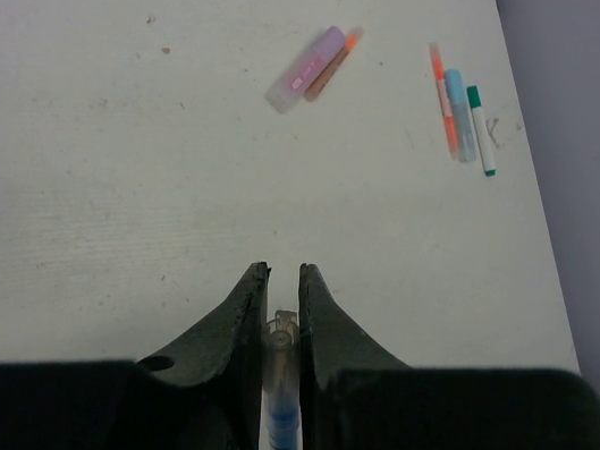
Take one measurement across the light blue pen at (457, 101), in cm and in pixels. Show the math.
Real size ~ 11.8 cm
Endpoints: (452, 69), (469, 161)
Apparent size = sqrt((469 - 452)**2 + (161 - 69)**2) = 94 px
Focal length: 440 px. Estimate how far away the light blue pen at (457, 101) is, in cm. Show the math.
Depth = focal length * real size / apparent size = 440 * 11.8 / 94 = 55.2 cm
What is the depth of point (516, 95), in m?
0.663
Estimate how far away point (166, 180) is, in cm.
33.5
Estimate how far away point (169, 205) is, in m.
0.333
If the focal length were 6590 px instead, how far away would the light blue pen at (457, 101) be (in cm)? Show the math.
Depth = focal length * real size / apparent size = 6590 * 11.8 / 94 = 827.3 cm
